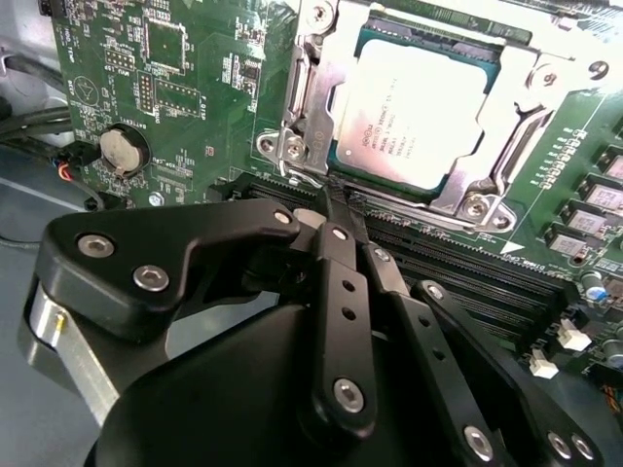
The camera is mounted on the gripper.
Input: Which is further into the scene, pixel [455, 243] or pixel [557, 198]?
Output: Pixel [455, 243]
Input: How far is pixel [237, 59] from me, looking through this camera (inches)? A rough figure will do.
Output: 5 in
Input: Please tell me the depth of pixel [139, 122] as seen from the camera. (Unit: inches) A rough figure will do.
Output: 7 in
